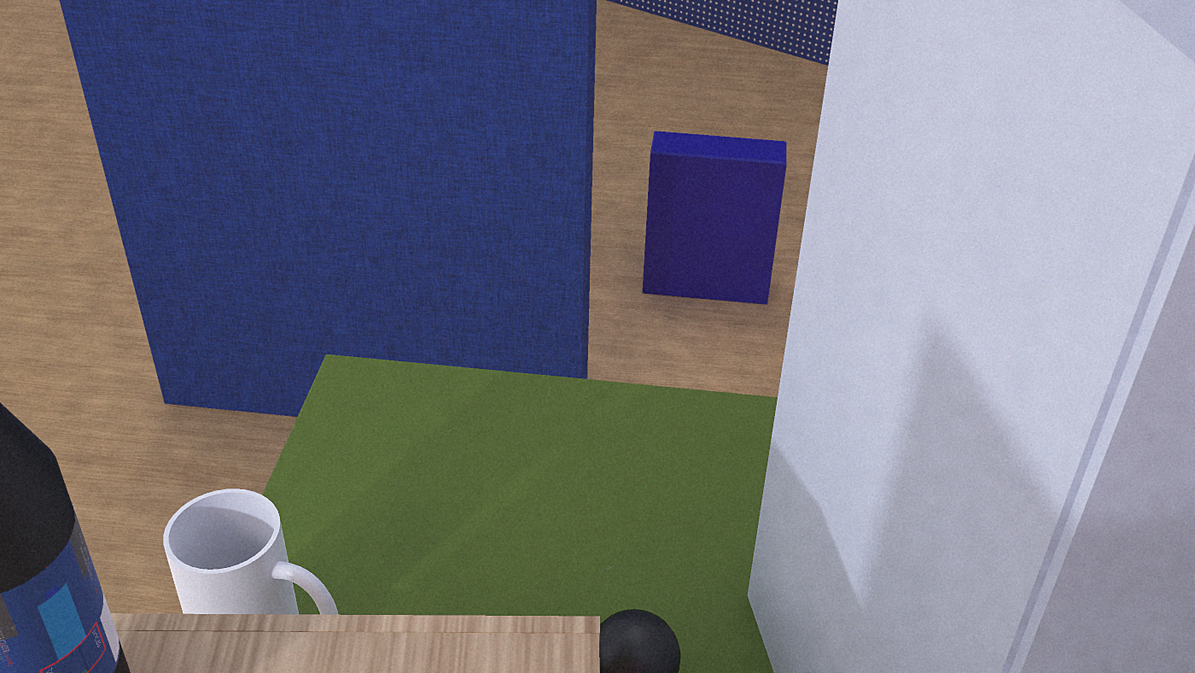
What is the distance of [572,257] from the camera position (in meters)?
2.016

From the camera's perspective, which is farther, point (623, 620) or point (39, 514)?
point (623, 620)

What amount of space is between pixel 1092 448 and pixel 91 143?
307.5cm

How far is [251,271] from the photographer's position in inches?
83.20

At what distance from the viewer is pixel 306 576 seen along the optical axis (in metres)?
0.718

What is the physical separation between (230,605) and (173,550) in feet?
0.159

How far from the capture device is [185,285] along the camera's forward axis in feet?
7.056

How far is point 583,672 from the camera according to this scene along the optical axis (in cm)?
54.1

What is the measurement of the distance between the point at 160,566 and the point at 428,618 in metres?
1.626

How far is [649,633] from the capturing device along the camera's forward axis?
740 millimetres

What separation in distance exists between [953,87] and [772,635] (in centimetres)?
42.5

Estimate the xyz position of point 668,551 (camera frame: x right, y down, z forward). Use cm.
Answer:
(5.0, 14.9, 86.4)

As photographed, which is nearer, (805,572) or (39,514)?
(39,514)

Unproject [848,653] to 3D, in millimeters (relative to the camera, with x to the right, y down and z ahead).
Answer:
(130, 164, 642)

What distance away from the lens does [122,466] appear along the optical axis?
2.211 metres

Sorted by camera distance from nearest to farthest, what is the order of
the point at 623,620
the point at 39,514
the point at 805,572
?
the point at 39,514, the point at 805,572, the point at 623,620

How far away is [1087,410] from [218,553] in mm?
556

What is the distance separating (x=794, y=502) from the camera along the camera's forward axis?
2.331ft

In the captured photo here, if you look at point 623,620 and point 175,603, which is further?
point 175,603

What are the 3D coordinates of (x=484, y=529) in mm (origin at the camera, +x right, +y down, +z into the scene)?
(-80, 136, 875)

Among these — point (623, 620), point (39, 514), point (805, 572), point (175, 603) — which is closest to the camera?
point (39, 514)

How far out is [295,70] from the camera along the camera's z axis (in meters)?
1.863

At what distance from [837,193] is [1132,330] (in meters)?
0.242
